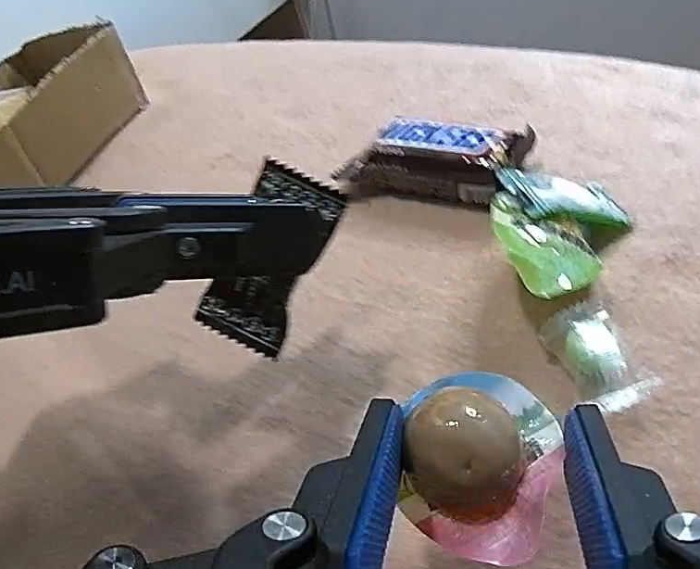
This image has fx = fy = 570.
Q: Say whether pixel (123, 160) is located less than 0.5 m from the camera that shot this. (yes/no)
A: yes
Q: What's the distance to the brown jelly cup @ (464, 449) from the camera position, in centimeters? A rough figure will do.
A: That's 11 cm.
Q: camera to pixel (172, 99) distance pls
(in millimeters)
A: It's roughly 350 mm from the lens.
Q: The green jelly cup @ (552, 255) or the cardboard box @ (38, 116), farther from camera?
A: The cardboard box is deeper.
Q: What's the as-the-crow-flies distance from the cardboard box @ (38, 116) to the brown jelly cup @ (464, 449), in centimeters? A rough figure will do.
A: Straight line: 30 cm.
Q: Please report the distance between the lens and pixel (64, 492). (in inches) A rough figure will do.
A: It's roughly 7 in from the lens.
